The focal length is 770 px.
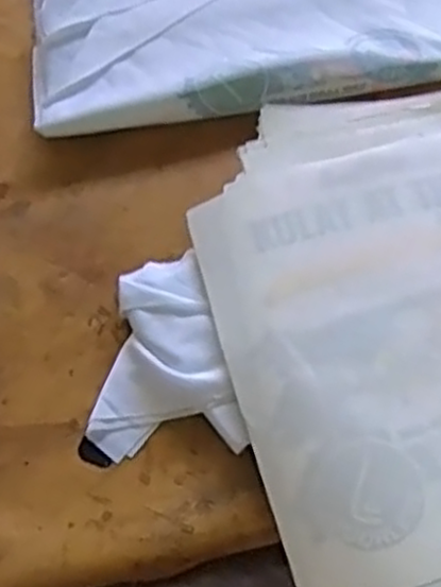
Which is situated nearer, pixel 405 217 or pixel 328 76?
pixel 405 217

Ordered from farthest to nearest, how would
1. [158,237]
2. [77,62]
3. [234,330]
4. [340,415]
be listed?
[77,62] > [158,237] > [234,330] > [340,415]

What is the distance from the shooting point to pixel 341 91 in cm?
75.5

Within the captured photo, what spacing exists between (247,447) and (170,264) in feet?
0.597

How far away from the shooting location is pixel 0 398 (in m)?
0.627

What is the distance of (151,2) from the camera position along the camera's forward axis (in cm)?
84.5

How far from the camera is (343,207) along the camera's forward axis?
0.646m

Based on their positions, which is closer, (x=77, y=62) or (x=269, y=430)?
(x=269, y=430)

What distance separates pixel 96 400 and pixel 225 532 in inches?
5.63

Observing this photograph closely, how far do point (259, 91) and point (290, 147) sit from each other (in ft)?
0.335

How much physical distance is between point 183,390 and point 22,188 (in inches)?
10.74

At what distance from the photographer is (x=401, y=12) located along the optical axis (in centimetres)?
80.0

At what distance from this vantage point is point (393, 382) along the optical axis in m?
0.555

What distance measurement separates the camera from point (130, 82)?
771mm

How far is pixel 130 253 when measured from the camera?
695 millimetres

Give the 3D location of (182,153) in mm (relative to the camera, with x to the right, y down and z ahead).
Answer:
(-37, -138, 756)

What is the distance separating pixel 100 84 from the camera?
77.0cm

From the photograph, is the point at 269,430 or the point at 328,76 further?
the point at 328,76

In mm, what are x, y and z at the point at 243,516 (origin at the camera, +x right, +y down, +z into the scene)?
(18, 159, 569)

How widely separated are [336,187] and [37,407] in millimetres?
301

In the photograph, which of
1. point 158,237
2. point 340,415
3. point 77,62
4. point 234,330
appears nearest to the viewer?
point 340,415

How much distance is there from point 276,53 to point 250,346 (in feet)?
1.133

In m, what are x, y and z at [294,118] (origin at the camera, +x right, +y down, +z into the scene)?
(0.069, -0.164, 0.708)
